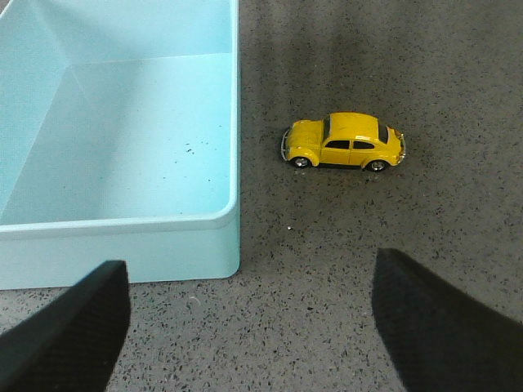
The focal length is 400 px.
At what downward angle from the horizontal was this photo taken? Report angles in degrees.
About 54°.
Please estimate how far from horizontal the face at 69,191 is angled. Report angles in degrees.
About 0°.
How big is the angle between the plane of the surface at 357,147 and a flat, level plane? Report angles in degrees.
About 87°.
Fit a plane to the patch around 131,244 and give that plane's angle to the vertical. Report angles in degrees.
About 4°.
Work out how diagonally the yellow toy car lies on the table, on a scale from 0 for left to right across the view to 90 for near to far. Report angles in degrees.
About 11°.
